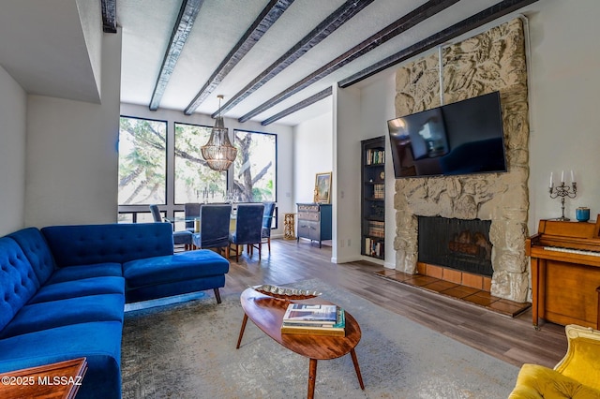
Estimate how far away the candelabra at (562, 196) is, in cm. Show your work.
Edges: (562, 181), (562, 220)
Actual span ≈ 38.1 cm
Span in pixels = 220 - 181 = 39 px
Focal length ≈ 290 px
Depth = focal length × actual span / span in pixels = 290 × 38.1 / 39 = 283.3 cm
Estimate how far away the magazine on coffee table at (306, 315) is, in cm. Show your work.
Edges: (285, 313), (336, 314)
Actual span ≈ 32.5 cm
Span in pixels = √((336 - 285)² + (314 - 313)²) = 51 px
Depth = focal length × actual span / span in pixels = 290 × 32.5 / 51 = 184.8 cm
